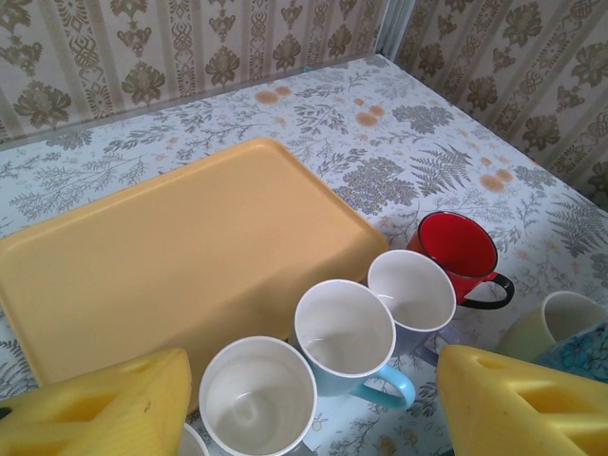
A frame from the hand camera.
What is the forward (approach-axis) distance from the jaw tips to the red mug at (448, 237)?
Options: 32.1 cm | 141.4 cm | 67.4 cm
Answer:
32.1 cm
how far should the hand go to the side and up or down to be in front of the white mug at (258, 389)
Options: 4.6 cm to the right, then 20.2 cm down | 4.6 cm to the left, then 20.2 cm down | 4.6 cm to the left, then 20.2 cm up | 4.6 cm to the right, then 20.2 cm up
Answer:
4.6 cm to the left, then 20.2 cm down
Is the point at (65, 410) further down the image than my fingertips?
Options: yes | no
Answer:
yes
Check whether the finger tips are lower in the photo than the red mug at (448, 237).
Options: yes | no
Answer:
yes
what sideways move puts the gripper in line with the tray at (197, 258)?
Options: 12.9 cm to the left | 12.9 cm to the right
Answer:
12.9 cm to the left
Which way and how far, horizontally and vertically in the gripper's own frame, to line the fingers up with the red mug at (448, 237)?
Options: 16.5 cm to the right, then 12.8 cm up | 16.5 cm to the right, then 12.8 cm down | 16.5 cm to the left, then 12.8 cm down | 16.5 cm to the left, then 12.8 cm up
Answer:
16.5 cm to the right, then 12.8 cm down
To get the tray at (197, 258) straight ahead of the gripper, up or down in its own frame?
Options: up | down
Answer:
down
